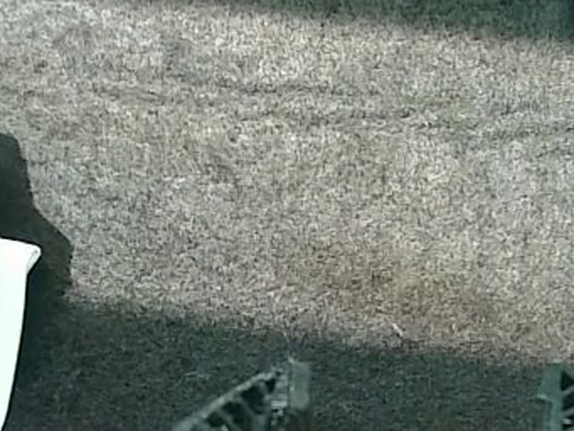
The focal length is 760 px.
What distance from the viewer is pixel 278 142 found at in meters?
0.22

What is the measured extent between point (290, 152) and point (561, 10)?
92 millimetres

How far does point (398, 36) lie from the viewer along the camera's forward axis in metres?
0.23

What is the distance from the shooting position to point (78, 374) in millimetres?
208

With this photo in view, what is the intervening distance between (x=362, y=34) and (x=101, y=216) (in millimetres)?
93

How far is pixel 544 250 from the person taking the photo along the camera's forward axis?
21.1cm

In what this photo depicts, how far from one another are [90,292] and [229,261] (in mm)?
39

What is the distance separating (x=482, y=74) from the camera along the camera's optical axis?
22.5 cm

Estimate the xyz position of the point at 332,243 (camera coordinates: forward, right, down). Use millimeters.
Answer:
(214, 13, 8)

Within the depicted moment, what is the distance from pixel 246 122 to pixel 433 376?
3.53 inches

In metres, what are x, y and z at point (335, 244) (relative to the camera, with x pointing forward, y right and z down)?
(0.214, 0.014, 0.008)

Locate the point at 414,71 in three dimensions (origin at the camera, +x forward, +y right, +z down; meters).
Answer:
(0.226, 0.038, -0.042)

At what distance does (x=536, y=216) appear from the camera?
213 millimetres

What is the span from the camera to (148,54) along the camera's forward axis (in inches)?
9.13

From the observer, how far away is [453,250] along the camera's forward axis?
212 mm

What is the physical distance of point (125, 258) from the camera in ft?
0.71

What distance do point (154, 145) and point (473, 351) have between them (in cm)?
10.7

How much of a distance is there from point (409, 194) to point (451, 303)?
0.109 ft
